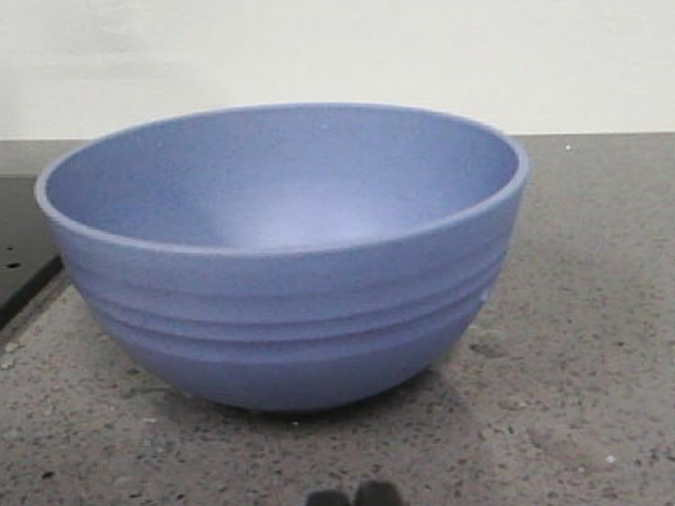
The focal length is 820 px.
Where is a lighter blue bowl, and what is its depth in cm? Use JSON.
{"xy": [282, 257], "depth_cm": 19.0}
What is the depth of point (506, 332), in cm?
30.5
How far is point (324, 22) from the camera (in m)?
0.535
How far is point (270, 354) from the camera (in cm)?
21.0
